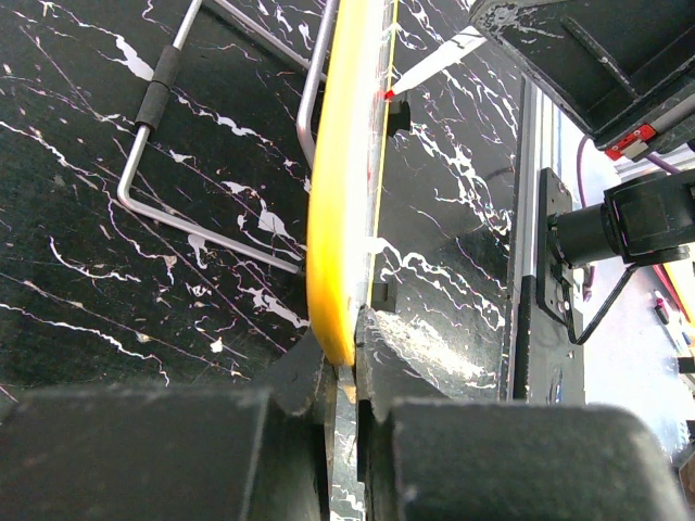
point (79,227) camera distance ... 0.188 meters
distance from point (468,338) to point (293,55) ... 0.260 meters
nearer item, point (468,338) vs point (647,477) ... Point (647,477)
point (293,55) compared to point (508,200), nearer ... Point (293,55)
